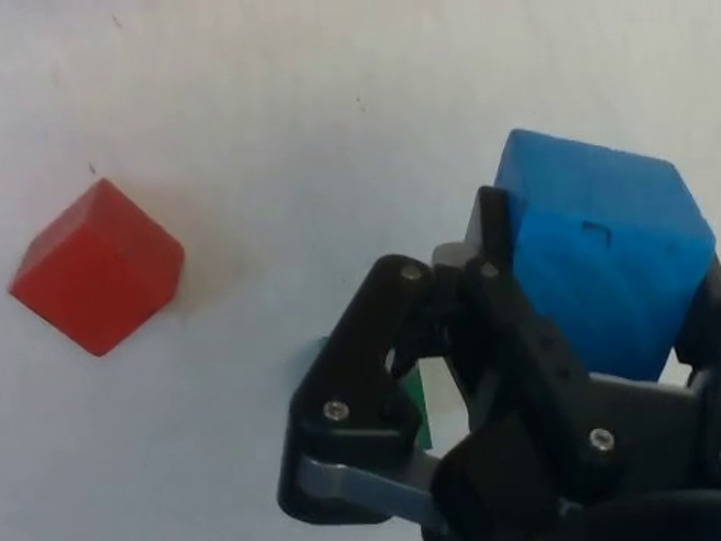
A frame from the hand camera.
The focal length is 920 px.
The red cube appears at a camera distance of 396 mm.
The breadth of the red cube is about 64 mm.
